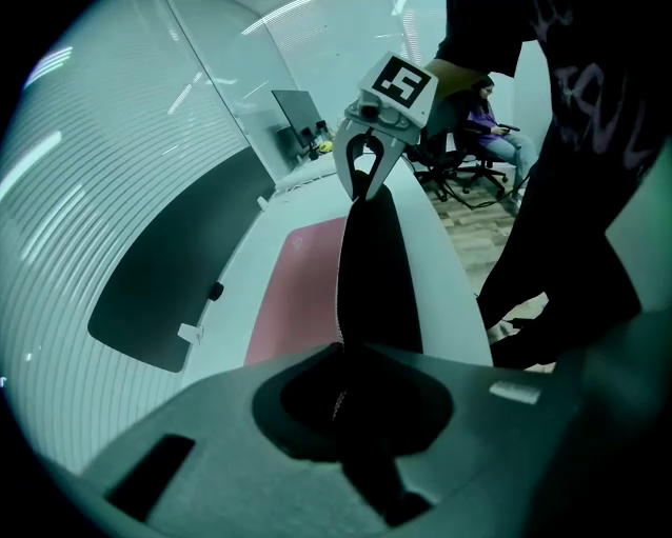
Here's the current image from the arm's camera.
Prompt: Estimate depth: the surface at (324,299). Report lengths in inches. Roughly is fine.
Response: I'd say 10 in.

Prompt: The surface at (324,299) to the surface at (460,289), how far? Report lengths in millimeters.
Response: Somewhere around 206 mm.

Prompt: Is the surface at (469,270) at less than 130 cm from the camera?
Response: yes

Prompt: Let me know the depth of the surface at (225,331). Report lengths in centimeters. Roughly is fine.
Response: 30 cm.

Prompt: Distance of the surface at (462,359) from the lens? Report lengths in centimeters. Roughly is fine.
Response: About 14 cm from the camera.

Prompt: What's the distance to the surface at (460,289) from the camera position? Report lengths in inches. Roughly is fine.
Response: Depth: 7 in.

